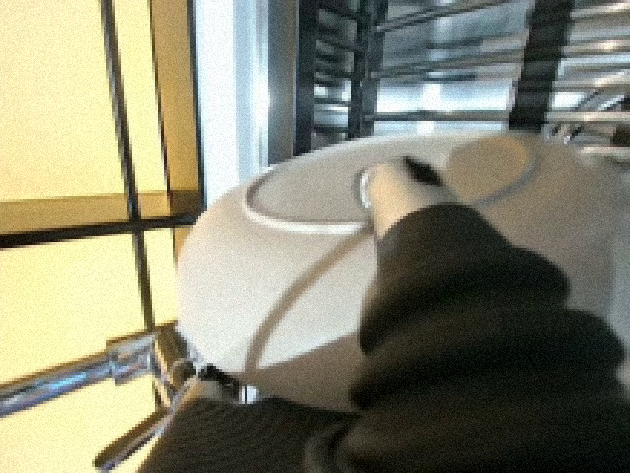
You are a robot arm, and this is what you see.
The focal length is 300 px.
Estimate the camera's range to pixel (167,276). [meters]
Around 0.348 m.
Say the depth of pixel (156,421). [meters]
Around 0.227 m.
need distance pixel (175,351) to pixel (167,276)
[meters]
Around 0.108 m.
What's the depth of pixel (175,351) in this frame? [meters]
Around 0.267 m.
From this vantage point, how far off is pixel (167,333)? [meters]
Around 0.280 m.
